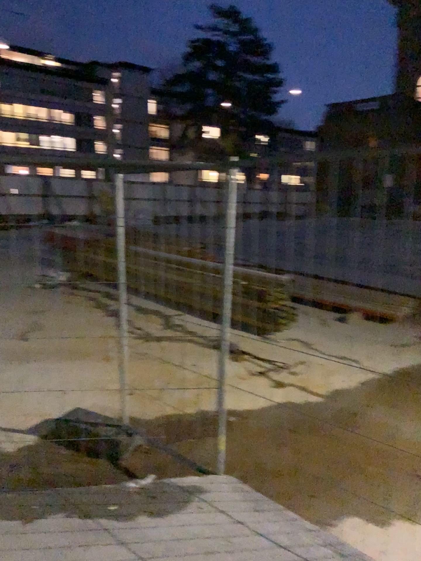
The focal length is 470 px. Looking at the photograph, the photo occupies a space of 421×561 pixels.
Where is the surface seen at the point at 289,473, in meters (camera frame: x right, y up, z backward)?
(0.52, -1.29, -3.03)

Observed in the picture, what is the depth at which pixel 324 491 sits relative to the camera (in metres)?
2.85

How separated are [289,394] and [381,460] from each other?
112 centimetres

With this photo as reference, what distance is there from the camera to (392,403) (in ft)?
13.5

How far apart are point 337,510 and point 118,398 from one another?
78.8 inches

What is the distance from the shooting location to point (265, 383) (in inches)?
173

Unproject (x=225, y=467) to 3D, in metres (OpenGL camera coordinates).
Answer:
(0.11, -1.29, -3.13)

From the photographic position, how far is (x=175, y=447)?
3.34 m

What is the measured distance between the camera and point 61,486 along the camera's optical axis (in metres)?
2.60

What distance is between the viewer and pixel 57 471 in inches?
110

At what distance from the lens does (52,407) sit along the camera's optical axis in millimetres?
3836

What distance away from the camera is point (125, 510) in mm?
2307

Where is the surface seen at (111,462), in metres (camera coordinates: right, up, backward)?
(-0.64, -1.24, -3.06)

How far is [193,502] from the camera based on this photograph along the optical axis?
2.36 m

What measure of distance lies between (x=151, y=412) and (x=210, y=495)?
1.52m
